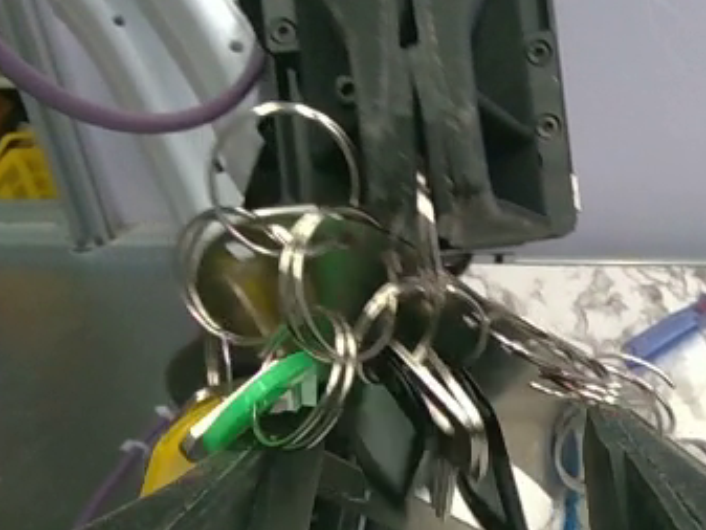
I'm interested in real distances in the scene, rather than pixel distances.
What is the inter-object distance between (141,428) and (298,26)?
44.8 centimetres

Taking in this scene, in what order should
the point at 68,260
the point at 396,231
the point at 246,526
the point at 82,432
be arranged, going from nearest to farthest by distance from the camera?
the point at 246,526
the point at 396,231
the point at 82,432
the point at 68,260

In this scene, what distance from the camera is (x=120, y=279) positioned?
753 millimetres

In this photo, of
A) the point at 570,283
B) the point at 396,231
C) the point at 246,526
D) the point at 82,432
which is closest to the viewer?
the point at 246,526

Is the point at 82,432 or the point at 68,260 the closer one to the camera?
the point at 82,432

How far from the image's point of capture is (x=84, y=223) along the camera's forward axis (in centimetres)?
80.0

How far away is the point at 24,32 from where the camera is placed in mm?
692

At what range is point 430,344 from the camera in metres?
0.130

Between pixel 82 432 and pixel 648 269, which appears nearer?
pixel 82 432

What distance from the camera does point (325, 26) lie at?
19.7 centimetres

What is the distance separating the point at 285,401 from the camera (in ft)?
0.422

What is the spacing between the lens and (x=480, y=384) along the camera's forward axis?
136 millimetres

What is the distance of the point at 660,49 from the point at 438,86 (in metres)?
0.590

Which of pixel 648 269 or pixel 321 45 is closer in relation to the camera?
pixel 321 45

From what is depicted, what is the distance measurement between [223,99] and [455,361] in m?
0.220

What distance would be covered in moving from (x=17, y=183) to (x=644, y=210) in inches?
74.04

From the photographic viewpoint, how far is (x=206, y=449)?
12.1cm

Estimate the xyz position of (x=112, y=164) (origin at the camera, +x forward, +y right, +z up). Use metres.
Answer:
(0.785, -0.213, 0.089)

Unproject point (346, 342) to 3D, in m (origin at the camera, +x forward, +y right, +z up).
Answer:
(0.125, -0.001, -0.012)

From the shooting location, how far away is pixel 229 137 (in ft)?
1.187

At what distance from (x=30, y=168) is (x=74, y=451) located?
6.139 ft

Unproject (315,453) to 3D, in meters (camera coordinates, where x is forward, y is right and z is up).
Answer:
(0.141, -0.006, -0.032)

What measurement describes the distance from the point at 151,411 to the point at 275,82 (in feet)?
1.442
